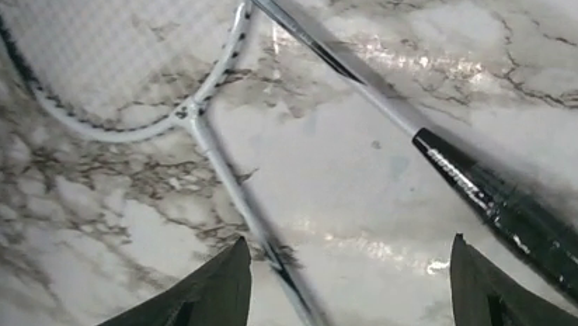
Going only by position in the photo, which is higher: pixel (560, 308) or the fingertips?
The fingertips.

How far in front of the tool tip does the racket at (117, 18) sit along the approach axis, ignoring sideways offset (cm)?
About 19.6 cm.

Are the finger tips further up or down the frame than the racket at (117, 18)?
Down.

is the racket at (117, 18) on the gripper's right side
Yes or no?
no

